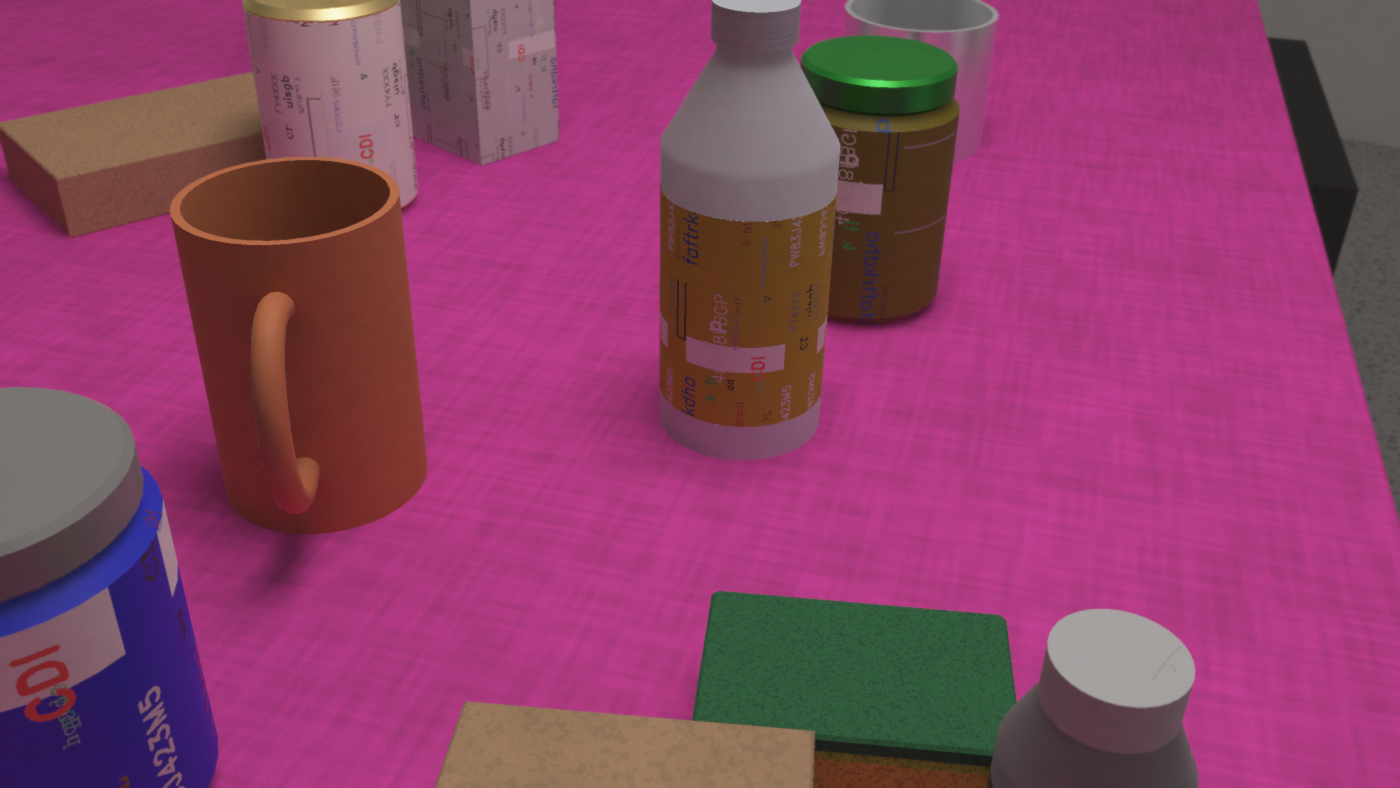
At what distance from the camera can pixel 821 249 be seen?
481 mm

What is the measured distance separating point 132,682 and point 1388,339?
2.328 m

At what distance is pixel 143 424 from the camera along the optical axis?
525 millimetres

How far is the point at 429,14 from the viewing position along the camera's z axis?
737 mm

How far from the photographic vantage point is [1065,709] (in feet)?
0.914

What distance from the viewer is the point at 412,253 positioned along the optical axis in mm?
660

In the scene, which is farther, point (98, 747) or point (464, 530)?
point (464, 530)

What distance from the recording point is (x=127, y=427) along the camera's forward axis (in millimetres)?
329

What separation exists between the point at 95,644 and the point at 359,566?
14.7cm

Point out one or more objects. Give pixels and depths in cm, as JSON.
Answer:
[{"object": "jar", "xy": [886, 169], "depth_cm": 56.2}, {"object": "can", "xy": [334, 83], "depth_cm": 64.2}]

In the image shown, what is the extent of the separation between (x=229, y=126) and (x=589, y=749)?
0.499 meters

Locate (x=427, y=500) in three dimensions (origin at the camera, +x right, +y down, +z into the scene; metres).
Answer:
(-0.098, 0.038, 0.486)

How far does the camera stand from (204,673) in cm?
40.9

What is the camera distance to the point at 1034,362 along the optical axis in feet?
1.904

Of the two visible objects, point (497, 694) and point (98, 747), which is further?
point (497, 694)

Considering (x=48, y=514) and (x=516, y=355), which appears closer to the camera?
(x=48, y=514)

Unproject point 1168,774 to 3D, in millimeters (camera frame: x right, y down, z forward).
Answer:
(97, 79, 281)

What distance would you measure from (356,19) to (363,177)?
0.654 feet
